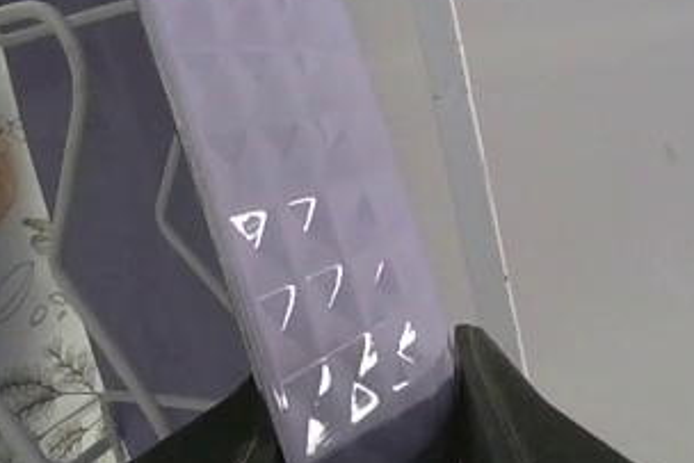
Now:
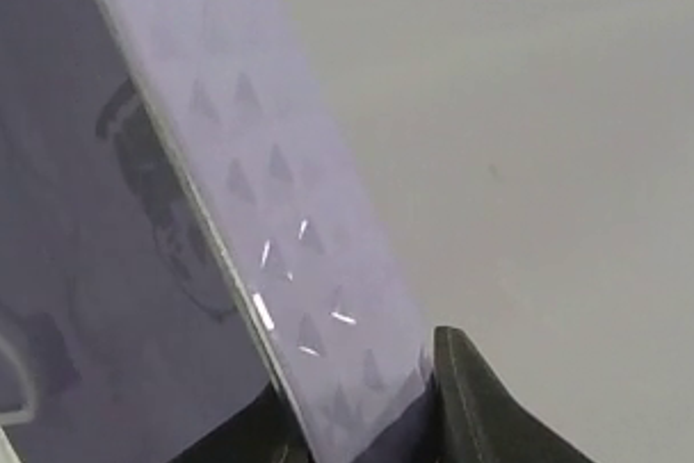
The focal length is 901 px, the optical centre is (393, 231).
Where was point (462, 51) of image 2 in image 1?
[655, 23]
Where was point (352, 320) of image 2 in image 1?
moved
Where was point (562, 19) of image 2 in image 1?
out of view
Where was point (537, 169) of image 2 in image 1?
out of view
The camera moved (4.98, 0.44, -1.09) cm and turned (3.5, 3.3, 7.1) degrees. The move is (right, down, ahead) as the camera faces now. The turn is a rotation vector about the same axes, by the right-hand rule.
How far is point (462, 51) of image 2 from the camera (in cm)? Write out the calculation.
In image 1: (655, 23)
Lens distortion: small
Corrected for the turn = (655, 23) rotated by (-3.5, -3.3, -7.1) degrees = (573, 56)
Shift in x = 573 − 462 = 111 px
Pixels from centre = 573 − 393 = 180 px
Depth = (focal length × move right − pixels from centre × move ahead) ÷ shift = (901 × 4.98 − 180 × (-1.09)) ÷ 111 = (4486.98 − (-196.2)) ÷ 111 = 4683.18 ÷ 111 = 42.2 cm
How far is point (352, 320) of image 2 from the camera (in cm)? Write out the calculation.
In image 1: it moved, so can't triangulate
Estimated depth ≈ 10.5 cm
